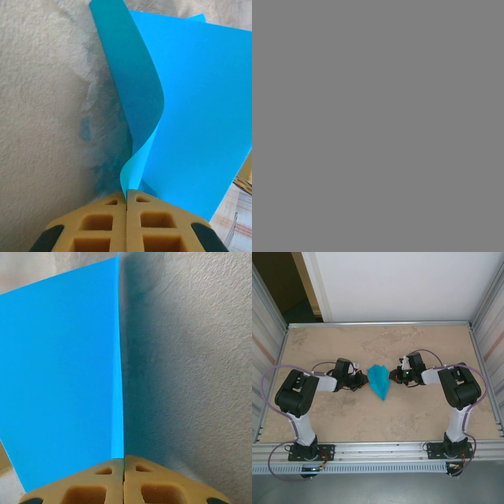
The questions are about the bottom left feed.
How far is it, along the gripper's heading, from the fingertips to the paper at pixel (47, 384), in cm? About 3.3 centimetres along the axis.
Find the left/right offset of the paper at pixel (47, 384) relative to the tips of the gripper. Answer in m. About 0.035 metres to the left.
